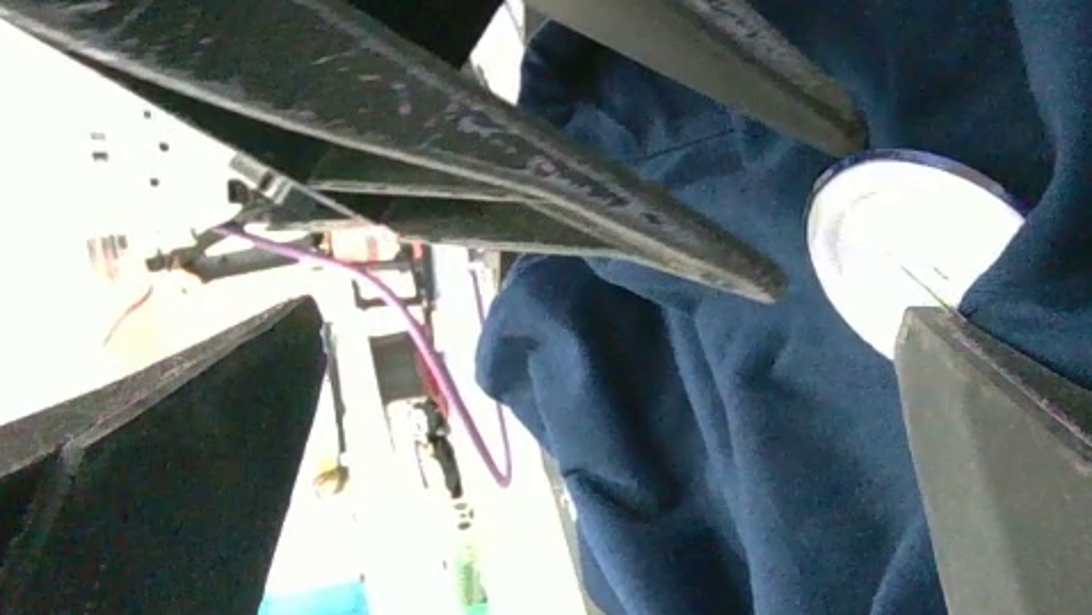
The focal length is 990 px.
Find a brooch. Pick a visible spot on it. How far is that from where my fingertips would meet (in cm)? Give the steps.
Where the fingertips would meet: pixel (605, 324), depth ≈ 14.9 cm
Brooch: pixel (887, 238), depth ≈ 14.3 cm
Forward = object depth - fingertip depth = 14.3 - 14.9 = -0.6 cm
Right of the fingertips ≈ 4.1 cm
Down from the fingertips ≈ -1.3 cm
Straight-line distance = √(forward² + right² + down²) = √((-0.6)² + 4.1² + (-1.3)²) = 4.3 cm
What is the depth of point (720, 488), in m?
0.258
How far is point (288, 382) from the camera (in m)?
0.135
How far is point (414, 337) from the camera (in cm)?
103.0
